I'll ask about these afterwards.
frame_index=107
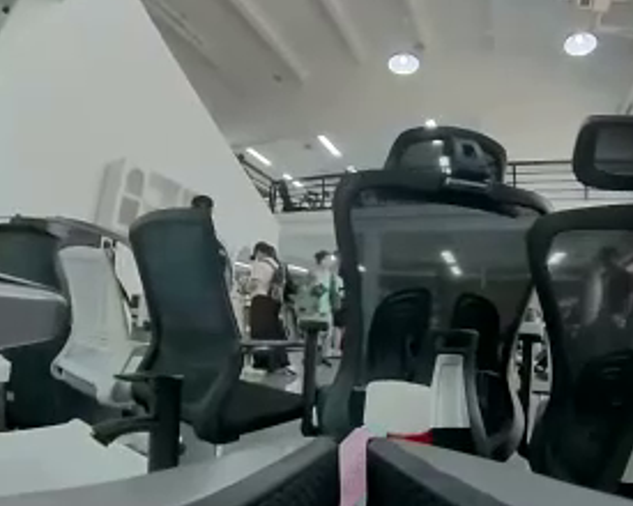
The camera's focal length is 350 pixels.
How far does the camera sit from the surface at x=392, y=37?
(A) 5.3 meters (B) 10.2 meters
A
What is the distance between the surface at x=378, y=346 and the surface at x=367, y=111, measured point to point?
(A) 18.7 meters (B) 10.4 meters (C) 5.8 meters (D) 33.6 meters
C
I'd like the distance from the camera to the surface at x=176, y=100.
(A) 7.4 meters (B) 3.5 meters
B
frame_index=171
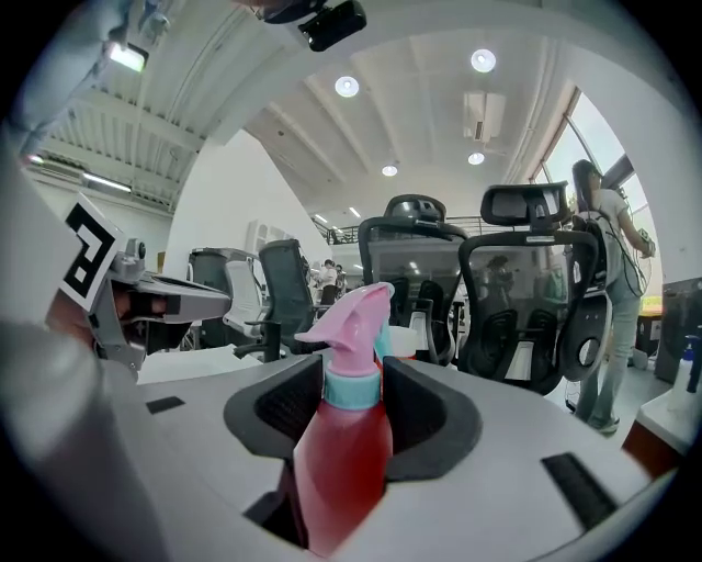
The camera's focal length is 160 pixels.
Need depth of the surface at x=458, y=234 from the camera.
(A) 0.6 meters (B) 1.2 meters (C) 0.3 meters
A
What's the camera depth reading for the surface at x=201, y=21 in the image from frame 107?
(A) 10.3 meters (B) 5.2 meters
B
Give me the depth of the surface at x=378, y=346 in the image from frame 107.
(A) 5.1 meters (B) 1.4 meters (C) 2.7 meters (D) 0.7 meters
D
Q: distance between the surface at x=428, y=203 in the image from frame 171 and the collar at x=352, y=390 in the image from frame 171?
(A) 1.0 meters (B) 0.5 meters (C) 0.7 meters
C
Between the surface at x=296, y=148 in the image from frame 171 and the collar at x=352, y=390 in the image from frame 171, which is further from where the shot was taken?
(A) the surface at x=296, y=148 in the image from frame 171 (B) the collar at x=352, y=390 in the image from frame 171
A
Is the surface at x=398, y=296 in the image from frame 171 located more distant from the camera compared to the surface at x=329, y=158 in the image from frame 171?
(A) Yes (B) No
B
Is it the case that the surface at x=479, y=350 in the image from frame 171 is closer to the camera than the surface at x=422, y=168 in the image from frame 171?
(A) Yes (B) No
A
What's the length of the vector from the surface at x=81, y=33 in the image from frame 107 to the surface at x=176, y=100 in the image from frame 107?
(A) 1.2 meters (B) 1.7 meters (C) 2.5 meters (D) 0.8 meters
A
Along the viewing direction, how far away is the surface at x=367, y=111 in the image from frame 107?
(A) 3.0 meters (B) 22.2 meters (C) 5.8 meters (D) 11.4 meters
C
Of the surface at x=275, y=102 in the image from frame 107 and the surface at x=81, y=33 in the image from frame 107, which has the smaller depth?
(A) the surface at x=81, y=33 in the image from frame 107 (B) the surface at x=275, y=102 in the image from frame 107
A
